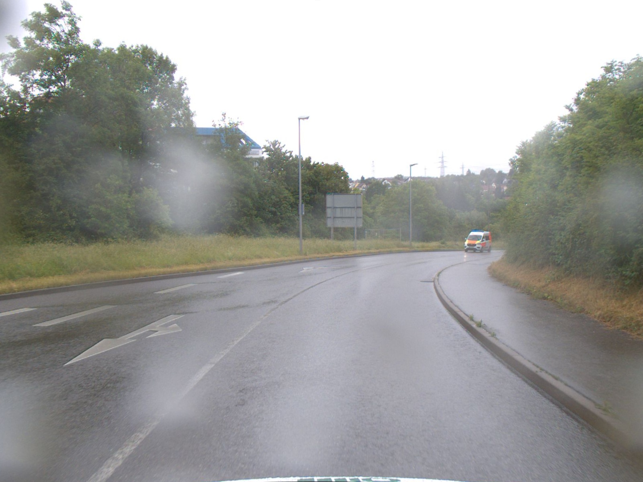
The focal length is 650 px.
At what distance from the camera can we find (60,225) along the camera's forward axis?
28.7m

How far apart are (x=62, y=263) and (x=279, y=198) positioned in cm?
5052

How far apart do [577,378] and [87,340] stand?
651 centimetres

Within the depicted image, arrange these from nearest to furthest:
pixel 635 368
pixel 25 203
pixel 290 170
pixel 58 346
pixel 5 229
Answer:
pixel 635 368, pixel 58 346, pixel 5 229, pixel 25 203, pixel 290 170

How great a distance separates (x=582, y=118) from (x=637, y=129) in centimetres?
478

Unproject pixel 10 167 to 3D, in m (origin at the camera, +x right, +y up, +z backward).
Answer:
(-14.26, 3.21, -29.57)

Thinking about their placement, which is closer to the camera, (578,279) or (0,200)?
(578,279)

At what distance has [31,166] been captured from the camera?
28.7 m

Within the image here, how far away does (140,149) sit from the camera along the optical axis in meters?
48.9

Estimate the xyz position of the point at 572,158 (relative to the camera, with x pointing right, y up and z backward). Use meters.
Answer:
(6.82, 2.14, -17.70)

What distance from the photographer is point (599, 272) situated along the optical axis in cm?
1372

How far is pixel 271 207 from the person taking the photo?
67.4 meters

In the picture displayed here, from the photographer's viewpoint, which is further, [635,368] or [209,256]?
[209,256]

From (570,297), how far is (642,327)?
4.19 metres

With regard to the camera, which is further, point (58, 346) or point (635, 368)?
point (58, 346)

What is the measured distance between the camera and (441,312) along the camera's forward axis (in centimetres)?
1433

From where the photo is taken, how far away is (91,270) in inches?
747

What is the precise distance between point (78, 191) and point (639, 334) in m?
25.4

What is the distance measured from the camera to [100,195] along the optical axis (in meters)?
30.1

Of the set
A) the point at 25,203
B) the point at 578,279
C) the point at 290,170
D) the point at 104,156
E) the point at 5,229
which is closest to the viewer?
the point at 578,279

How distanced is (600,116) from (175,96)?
123 feet

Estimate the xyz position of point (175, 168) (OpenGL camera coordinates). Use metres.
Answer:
(-10.93, 5.16, -48.35)

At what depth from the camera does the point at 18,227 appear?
27771 millimetres
